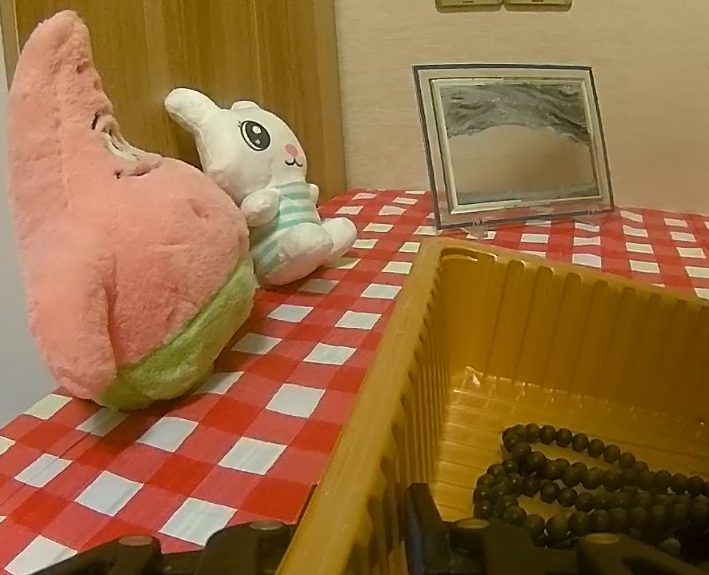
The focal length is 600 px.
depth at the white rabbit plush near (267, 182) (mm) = 477
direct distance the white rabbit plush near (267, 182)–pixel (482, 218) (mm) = 255
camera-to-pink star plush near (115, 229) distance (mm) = 298
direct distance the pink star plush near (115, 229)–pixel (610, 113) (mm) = 613
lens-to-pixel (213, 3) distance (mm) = 518
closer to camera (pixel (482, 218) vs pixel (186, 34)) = pixel (186, 34)
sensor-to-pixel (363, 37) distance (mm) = 763
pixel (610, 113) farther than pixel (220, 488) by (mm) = 399
